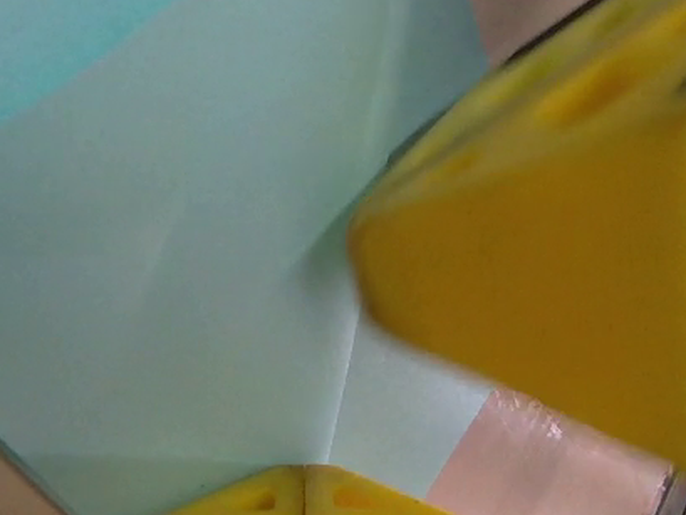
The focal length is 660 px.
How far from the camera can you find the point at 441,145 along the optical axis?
8.1 centimetres

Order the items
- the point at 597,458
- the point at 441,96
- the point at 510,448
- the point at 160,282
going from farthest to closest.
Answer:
the point at 597,458
the point at 510,448
the point at 441,96
the point at 160,282

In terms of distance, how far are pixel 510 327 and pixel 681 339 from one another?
0.58 inches

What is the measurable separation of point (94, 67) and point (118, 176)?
0.038ft

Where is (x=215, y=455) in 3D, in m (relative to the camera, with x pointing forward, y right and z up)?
(0.086, -0.017, -0.026)

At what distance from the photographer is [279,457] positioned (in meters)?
0.10

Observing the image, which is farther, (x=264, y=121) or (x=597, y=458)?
(x=597, y=458)

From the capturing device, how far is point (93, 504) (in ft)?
0.24

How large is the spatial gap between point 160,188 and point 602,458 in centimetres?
16.7

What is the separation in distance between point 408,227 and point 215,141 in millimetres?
27

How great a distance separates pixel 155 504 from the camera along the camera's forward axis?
79mm

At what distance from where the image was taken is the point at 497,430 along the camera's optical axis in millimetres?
143

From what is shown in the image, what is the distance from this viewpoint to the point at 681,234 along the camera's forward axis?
0.05 m

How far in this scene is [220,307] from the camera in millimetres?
83

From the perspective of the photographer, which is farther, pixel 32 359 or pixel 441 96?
pixel 441 96

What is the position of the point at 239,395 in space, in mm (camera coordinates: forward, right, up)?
(87, -14, -18)

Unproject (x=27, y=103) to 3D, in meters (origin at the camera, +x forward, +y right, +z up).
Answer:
(0.062, -0.031, 0.015)

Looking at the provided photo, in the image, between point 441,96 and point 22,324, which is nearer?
point 22,324

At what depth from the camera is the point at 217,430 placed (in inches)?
3.37

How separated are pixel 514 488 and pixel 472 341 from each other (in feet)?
0.33

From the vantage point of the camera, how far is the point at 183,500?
0.271 ft

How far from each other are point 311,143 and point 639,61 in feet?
0.14

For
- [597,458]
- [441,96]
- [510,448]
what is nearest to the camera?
[441,96]
